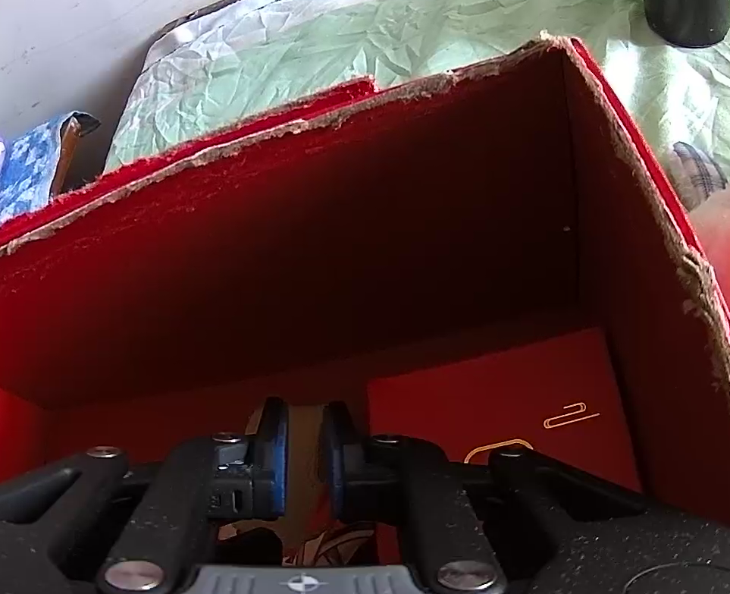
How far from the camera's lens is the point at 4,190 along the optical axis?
476 mm

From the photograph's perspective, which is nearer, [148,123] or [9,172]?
[148,123]

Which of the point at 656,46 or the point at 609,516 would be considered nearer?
the point at 609,516

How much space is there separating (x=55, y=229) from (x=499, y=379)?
14.7cm

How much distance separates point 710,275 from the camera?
8.1cm

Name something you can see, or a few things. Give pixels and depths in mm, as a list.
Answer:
- flat red packet (502, 394): 172 mm

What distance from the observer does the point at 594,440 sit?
155 mm

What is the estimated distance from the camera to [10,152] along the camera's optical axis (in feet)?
1.69

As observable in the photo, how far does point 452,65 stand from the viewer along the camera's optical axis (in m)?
0.32

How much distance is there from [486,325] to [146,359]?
146mm

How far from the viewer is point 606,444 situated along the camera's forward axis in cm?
15.3

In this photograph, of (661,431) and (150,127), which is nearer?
(661,431)

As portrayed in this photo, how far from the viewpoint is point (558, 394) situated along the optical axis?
166mm

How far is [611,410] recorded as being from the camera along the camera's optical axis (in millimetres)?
157

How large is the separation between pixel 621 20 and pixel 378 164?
0.26 metres

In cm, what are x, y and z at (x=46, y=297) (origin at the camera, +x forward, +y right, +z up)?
(18.6, -11.7, -0.1)

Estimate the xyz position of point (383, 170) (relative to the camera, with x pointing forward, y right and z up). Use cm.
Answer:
(15.1, 0.5, 3.4)

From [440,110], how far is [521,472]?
0.09 metres
